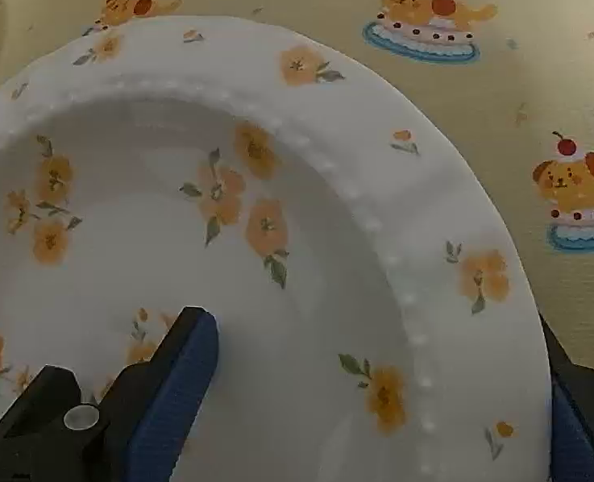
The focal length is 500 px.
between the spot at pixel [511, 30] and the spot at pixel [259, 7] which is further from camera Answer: In this photo, of the spot at pixel [511, 30] and the spot at pixel [259, 7], the more distant one is the spot at pixel [259, 7].
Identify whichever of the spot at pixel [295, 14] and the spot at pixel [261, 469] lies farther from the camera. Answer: From the camera's viewpoint, the farther of the spot at pixel [295, 14] and the spot at pixel [261, 469] is the spot at pixel [295, 14].
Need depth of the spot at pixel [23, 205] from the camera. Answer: From the viewpoint of this photo, the spot at pixel [23, 205] is 14.1 centimeters away.
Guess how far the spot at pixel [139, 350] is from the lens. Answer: Measured from the camera, the spot at pixel [139, 350] is 13.2 centimeters away.
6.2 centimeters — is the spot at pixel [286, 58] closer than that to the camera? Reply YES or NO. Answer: NO
